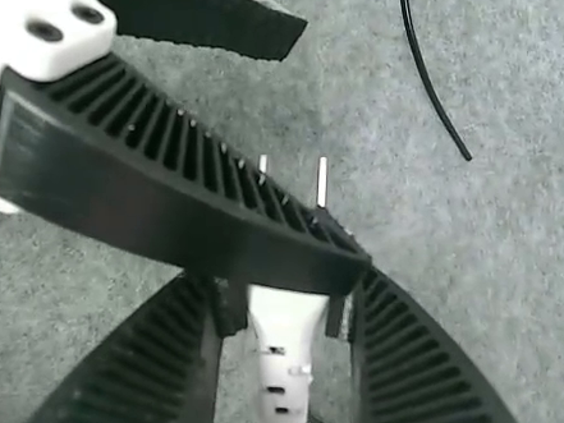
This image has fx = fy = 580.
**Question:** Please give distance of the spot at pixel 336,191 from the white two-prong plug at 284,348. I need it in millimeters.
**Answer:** 187 mm

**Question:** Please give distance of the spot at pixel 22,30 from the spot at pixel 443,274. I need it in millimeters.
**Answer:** 269 mm

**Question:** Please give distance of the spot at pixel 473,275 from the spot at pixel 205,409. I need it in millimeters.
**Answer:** 247 mm

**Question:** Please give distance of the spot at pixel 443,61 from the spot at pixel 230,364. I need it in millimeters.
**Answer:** 200 mm

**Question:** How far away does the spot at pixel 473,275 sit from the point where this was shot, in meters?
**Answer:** 0.319 m

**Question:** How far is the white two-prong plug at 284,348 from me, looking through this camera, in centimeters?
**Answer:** 11.8 cm

